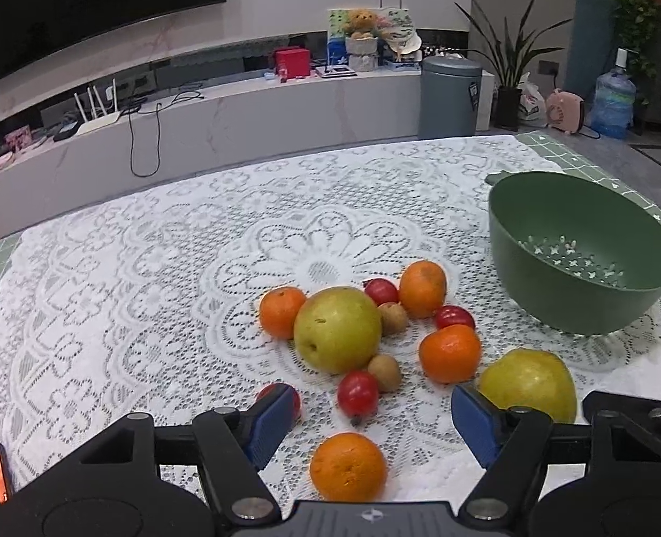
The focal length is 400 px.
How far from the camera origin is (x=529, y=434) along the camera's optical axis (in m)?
0.082

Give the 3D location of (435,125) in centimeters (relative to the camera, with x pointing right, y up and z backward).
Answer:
(43.2, 61.1, -157.9)

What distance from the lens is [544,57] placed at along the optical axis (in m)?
1.933

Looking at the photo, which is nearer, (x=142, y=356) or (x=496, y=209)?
(x=142, y=356)

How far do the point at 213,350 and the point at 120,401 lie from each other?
9.4cm

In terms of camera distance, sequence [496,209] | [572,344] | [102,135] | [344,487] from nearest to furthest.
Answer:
[344,487] < [572,344] < [496,209] < [102,135]

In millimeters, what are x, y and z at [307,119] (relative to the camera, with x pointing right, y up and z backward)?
(-105, 626, -1597)

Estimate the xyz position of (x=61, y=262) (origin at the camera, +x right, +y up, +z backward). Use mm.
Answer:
(-370, 15, -457)

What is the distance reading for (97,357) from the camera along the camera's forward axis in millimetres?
325

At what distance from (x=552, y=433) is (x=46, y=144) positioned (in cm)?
193.5

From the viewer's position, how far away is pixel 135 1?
3.974 feet

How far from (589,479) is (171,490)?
78 mm

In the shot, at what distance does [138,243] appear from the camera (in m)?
0.469

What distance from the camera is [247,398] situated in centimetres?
28.8

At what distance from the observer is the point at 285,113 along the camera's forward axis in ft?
5.110

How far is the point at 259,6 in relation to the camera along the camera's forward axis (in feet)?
4.775

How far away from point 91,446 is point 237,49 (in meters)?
1.889

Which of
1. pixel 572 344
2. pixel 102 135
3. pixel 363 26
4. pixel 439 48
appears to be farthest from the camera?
pixel 439 48

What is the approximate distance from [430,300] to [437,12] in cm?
192.6

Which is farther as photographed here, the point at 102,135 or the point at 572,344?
the point at 102,135

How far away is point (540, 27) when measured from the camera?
1.753 meters

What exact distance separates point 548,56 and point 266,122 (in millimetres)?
1764

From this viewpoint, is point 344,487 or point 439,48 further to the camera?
point 439,48
